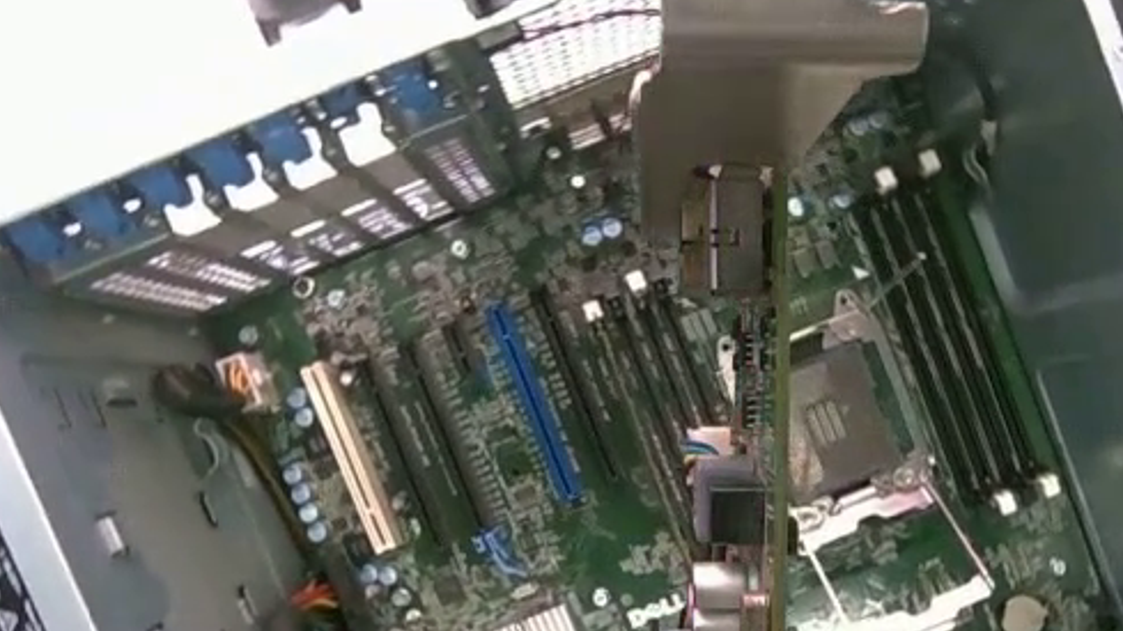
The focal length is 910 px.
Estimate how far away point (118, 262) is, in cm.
29.0
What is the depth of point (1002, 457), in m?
0.397
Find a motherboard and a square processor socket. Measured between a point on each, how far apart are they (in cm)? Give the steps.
Motherboard: at (492, 395), depth ≈ 39.6 cm
Square processor socket: at (846, 443), depth ≈ 39.8 cm
Gap across the image ≈ 15.6 cm
Depth gap = 39.8 − 39.6 = 0.2 cm
Distance = √(gap across the image² + depth gap²) = √(15.6² + 0.2²) = 15.6 cm
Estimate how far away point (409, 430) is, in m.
0.396
